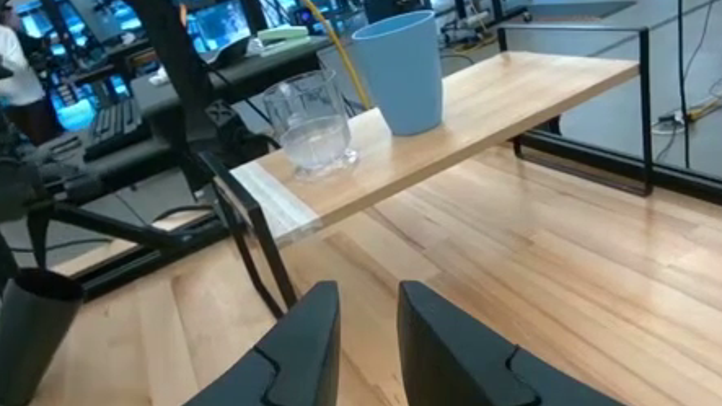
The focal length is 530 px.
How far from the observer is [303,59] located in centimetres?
115.3

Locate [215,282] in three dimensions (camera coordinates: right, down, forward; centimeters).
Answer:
(-19.0, 10.4, 67.8)

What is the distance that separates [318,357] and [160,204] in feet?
3.259

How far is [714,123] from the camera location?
2264 mm

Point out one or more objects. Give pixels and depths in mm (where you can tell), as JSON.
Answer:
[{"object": "clear glass cup", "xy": [303, 126]}, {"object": "bright-blue cup", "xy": [401, 69], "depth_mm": 491}]

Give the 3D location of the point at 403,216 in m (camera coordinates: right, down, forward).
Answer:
(0.054, 0.017, 0.698)

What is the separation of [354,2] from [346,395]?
4104 mm

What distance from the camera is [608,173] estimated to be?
25.41 inches

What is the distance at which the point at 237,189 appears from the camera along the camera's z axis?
445 mm

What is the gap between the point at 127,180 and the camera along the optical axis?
108.0 cm

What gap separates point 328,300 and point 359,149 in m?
0.450

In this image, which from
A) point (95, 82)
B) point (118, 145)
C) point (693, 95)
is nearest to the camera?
point (118, 145)

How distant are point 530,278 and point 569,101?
0.171 meters

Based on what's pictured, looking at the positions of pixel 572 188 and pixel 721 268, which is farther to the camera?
pixel 572 188

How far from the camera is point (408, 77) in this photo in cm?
49.5

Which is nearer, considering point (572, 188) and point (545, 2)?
point (572, 188)

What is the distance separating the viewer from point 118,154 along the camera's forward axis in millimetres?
1091

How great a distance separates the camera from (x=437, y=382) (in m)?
0.083
